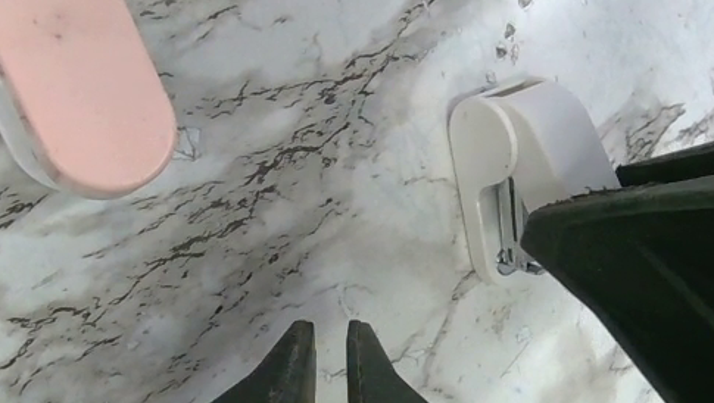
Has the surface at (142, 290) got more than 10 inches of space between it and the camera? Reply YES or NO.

NO.

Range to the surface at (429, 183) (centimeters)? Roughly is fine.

Looks like 19 centimeters.

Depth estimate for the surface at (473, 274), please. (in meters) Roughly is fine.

Somewhere near 0.21 meters.

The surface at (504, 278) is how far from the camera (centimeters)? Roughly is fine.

Roughly 21 centimeters from the viewpoint.

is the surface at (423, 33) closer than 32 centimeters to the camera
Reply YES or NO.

YES.

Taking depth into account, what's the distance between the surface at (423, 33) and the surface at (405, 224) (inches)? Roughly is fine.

Roughly 2 inches in a straight line.

